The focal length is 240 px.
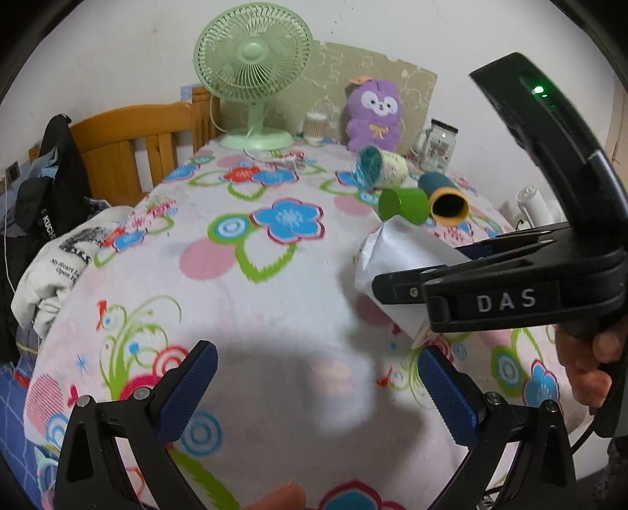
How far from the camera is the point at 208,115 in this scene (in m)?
0.472

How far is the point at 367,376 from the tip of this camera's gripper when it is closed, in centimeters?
5.2

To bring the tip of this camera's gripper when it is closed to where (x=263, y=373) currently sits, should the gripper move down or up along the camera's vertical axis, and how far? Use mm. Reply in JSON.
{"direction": "down", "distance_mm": 28}

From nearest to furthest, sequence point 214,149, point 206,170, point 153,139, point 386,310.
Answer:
1. point 386,310
2. point 206,170
3. point 214,149
4. point 153,139

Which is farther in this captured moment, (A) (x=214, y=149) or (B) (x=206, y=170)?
(A) (x=214, y=149)

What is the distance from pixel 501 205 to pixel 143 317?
3.532 feet

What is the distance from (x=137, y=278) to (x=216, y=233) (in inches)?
3.76

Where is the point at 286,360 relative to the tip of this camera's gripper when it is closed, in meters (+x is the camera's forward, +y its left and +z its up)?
(0.021, 0.019, -0.022)

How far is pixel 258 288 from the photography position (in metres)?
0.192

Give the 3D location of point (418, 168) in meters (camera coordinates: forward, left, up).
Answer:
(0.527, -0.258, 0.265)

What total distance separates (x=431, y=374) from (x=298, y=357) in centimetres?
8.9

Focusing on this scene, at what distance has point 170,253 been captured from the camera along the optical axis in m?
0.204

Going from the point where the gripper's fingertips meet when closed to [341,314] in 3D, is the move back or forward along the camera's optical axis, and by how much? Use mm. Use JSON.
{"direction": "forward", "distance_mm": 55}

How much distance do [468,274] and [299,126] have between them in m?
0.616

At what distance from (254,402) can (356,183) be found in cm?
35.0

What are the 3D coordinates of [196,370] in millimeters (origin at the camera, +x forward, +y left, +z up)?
(86, 50, -40)

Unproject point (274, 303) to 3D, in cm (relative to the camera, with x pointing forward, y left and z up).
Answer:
(18.3, 3.2, -2.3)

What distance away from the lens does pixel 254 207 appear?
0.279 m

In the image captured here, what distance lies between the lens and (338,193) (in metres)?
0.335

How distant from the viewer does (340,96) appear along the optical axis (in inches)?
19.68

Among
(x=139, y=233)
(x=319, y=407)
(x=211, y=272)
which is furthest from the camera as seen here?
(x=139, y=233)

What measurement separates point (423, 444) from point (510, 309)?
11.3cm

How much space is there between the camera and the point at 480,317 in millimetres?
71

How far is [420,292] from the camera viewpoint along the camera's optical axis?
116 mm

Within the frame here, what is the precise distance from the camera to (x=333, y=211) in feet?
0.968

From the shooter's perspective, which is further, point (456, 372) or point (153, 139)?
point (153, 139)
